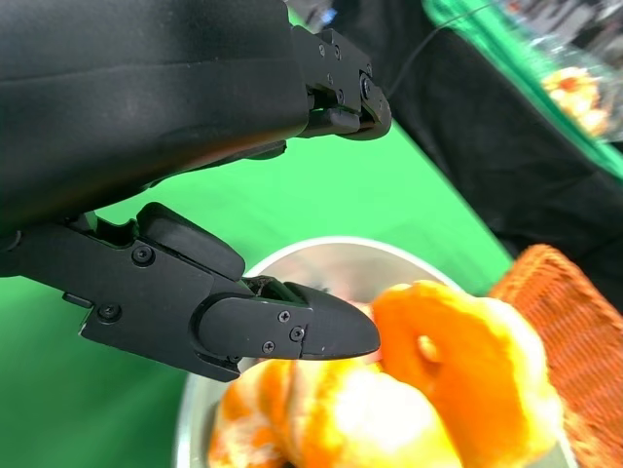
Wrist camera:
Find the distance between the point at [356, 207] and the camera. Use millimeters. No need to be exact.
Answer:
385 mm
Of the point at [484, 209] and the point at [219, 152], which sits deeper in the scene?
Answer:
the point at [484, 209]
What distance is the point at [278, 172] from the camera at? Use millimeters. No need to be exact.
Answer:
359 mm
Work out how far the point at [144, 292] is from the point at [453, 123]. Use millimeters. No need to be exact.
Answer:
838 mm
